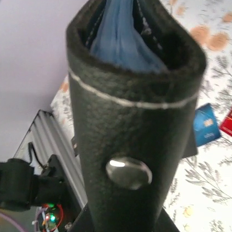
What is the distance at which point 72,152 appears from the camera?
21.18 inches

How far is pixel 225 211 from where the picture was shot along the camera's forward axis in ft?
0.863

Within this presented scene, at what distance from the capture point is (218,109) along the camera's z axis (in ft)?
1.008

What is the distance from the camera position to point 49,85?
2.319 feet

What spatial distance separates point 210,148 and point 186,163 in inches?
1.56

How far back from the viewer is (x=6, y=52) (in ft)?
2.007

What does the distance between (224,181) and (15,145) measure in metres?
0.661

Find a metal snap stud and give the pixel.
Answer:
[128,173]

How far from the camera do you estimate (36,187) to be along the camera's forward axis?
0.448 metres

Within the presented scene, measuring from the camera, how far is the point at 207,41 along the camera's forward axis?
13.91 inches

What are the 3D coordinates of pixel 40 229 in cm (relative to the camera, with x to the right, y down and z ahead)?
(-16.5, 24.9, 52.0)

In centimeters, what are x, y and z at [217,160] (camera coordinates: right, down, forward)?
(12.6, 5.5, 28.7)

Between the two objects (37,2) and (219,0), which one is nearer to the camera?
(219,0)

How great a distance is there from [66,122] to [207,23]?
387 mm

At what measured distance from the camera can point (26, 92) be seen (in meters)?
0.686

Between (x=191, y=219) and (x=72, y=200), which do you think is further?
(x=72, y=200)

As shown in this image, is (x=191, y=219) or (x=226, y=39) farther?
(x=226, y=39)

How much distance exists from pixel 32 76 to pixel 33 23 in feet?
0.473
